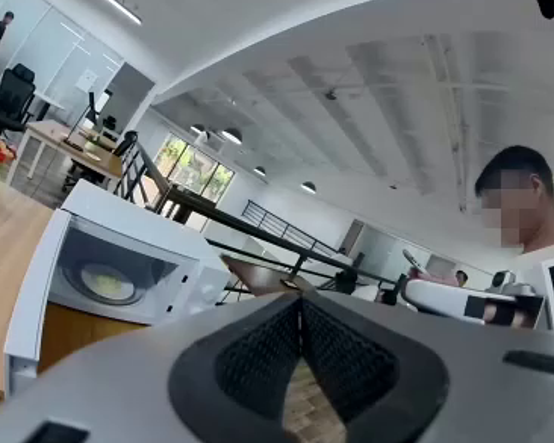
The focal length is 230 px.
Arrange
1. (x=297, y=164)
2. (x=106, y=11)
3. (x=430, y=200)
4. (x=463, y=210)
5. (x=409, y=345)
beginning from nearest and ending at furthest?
(x=409, y=345) < (x=106, y=11) < (x=463, y=210) < (x=430, y=200) < (x=297, y=164)

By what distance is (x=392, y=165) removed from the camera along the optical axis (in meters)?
4.55

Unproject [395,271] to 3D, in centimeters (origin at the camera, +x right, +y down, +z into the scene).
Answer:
(302.8, 138.1, 553.8)

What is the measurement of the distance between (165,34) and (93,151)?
133.24 inches

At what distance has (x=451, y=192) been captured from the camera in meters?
4.17

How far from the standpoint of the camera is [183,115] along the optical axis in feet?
18.10

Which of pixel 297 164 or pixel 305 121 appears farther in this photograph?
pixel 297 164

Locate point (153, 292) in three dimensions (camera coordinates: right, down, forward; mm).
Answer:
(-368, 223, 655)

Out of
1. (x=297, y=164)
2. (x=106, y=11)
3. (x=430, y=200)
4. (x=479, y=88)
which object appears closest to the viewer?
(x=479, y=88)

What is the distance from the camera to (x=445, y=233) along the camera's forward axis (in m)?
4.82

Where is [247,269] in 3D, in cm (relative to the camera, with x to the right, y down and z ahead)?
(-21.8, 36.2, 171.7)

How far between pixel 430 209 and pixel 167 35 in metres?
7.20

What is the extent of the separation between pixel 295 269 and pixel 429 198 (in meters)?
4.67

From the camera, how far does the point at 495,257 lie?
4.11 m

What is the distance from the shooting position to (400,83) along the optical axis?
2353mm

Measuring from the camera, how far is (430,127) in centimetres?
280.8

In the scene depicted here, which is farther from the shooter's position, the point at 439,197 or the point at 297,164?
the point at 297,164

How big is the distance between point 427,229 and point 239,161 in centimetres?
522.6

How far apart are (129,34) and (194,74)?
2.95m

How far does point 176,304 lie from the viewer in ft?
2.02

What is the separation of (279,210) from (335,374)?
6074 mm

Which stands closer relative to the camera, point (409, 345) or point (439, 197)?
point (409, 345)

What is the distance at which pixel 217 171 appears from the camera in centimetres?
585.0
